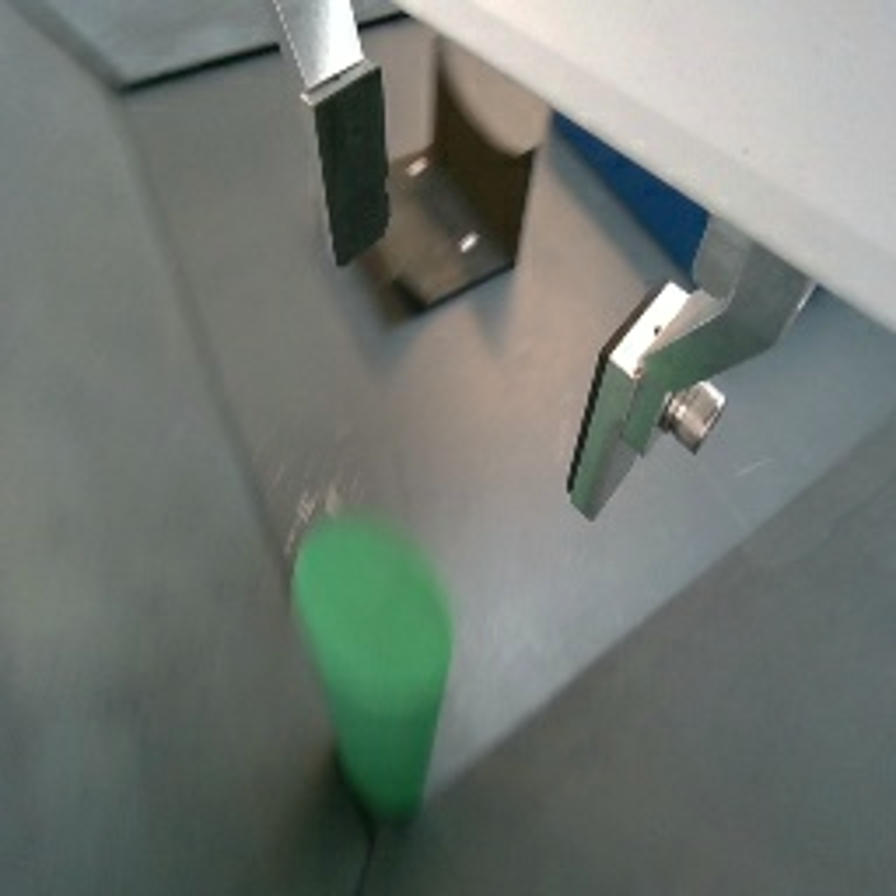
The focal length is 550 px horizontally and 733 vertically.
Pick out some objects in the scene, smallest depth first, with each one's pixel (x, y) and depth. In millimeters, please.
1. green cylinder: [372, 610], 130 mm
2. blue object: [677, 222], 411 mm
3. black metal bracket: [460, 201], 424 mm

